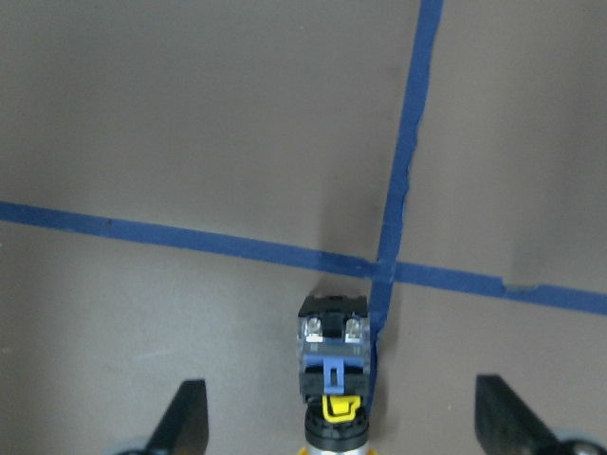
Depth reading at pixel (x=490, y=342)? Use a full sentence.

In camera coordinates, pixel (x=490, y=342) has a depth of 20.9 centimetres.

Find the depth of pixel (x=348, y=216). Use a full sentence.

In camera coordinates, pixel (x=348, y=216) has a depth of 21.0 centimetres.

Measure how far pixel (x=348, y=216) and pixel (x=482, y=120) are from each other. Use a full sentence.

The estimated distance from pixel (x=482, y=120) to pixel (x=348, y=216) is 7.5 centimetres.

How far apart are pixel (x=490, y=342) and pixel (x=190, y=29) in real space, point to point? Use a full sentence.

The distance separating pixel (x=490, y=342) and pixel (x=190, y=29) is roughly 20.7 centimetres.

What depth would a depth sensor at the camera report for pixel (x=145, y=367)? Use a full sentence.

The distance from the camera to pixel (x=145, y=367) comes out to 22.7 centimetres.

